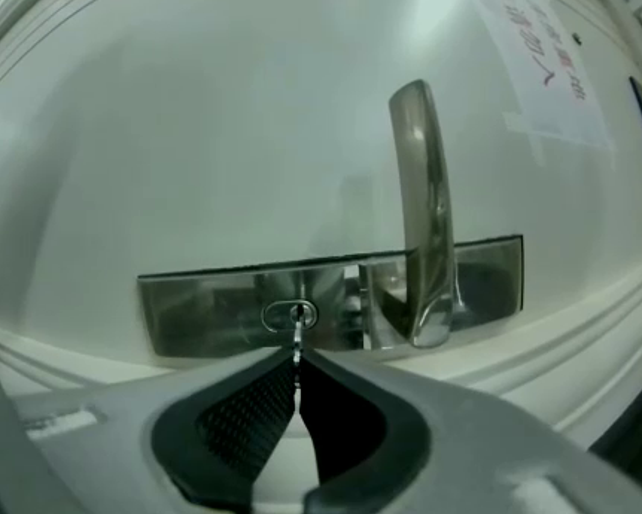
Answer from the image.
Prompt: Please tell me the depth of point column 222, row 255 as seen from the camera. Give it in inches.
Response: 6.2

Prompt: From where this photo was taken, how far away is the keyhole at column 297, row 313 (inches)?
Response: 6.1

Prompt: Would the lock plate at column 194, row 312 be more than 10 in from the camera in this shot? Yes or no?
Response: no

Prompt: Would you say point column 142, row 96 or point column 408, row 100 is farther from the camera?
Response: point column 142, row 96

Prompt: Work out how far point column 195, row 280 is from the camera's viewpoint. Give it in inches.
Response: 6.0

